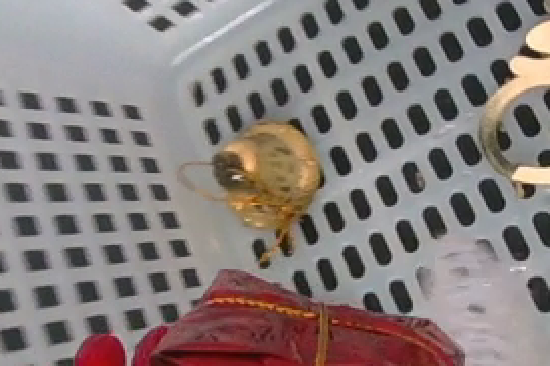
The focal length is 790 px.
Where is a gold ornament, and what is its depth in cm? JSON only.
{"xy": [268, 177], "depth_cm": 24.8}
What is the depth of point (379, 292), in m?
0.24
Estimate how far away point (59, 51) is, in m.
0.25
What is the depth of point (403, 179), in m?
0.25
